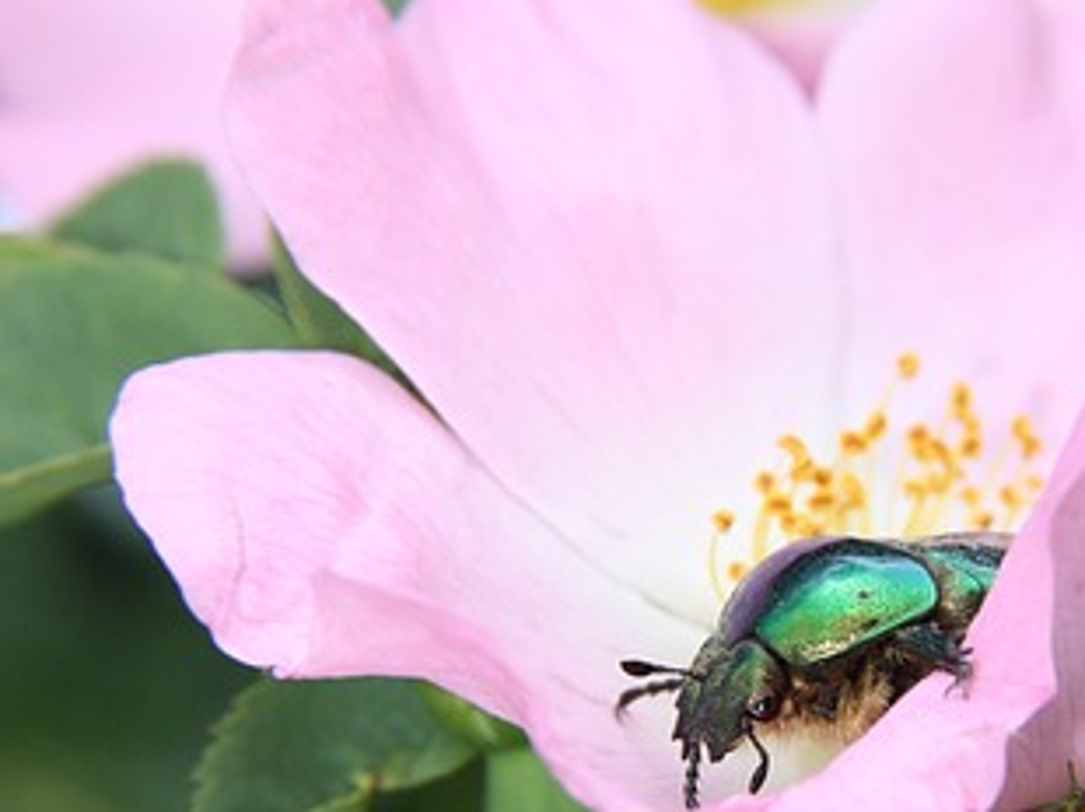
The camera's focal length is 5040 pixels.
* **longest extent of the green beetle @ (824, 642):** 1.6 centimeters.
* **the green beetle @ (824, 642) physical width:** 0.8 centimeters.
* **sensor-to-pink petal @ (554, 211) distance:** 21.3 centimeters.
